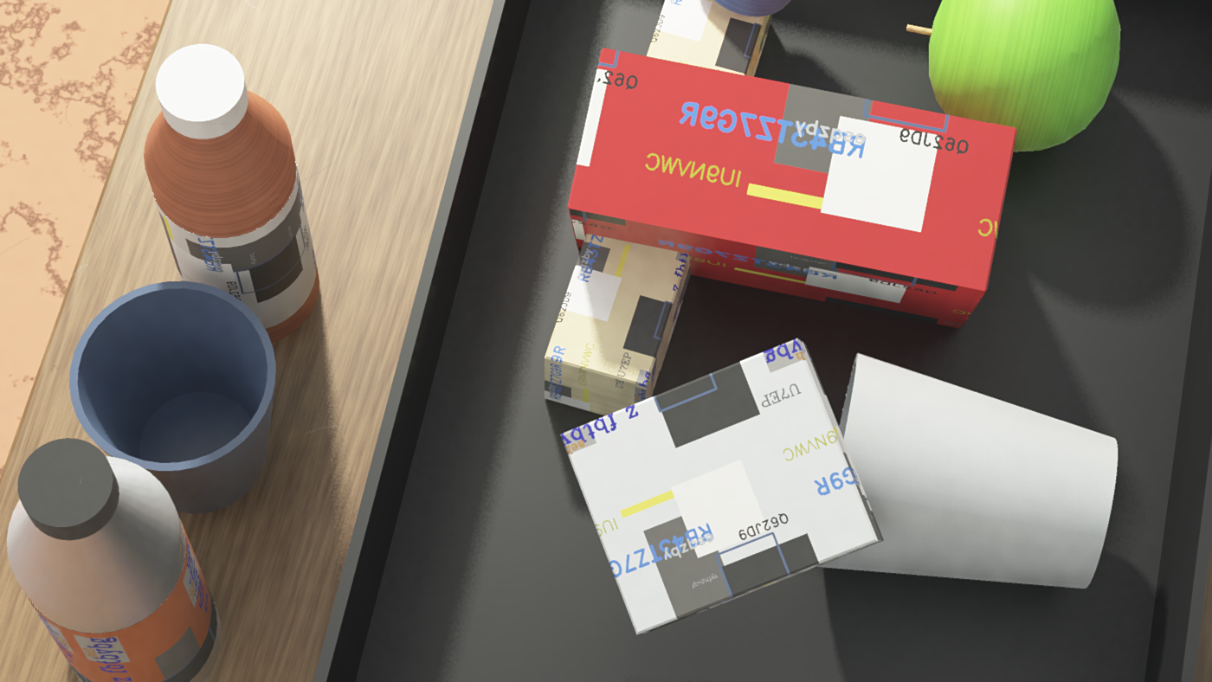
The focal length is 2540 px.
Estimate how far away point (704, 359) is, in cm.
100.9
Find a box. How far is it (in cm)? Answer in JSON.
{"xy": [793, 186], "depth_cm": 94.0}
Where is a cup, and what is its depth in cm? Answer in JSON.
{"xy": [179, 389], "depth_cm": 99.4}
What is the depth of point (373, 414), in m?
1.001
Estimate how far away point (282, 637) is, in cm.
96.4
